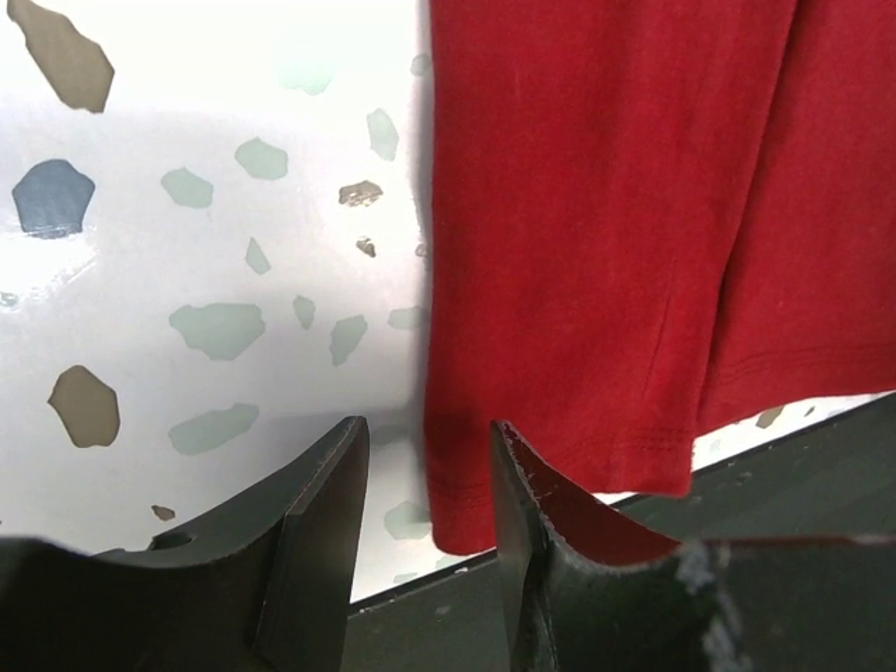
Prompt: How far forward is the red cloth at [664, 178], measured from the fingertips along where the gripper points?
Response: 6.0 cm

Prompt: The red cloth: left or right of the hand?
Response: Right

